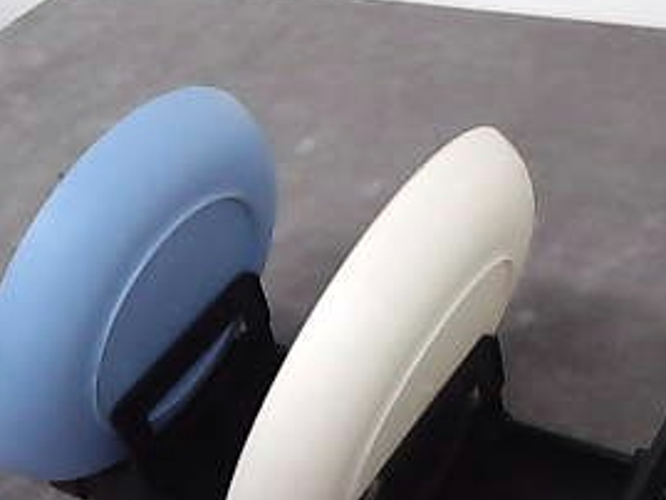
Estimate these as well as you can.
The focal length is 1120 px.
Please report the distance between the lens and the spot at (194, 278). Give it in metres. Leave out the unit.

0.513

So how far away from us is the white plate near (387, 347) in this picture in metres? Leave out the unit.

0.360

Say the depth of the spot at (80, 204). Give it in metres. Leave out the unit.

0.435

Which is farther out, the spot at (251, 337) or the spot at (454, 211)?

spot at (251, 337)

How far is the white plate near (387, 347) located from the spot at (454, 211) in metres? Leave out the unit.

0.052

which of the spot at (206, 431) and the spot at (516, 271) does the camera see from farther away

spot at (206, 431)

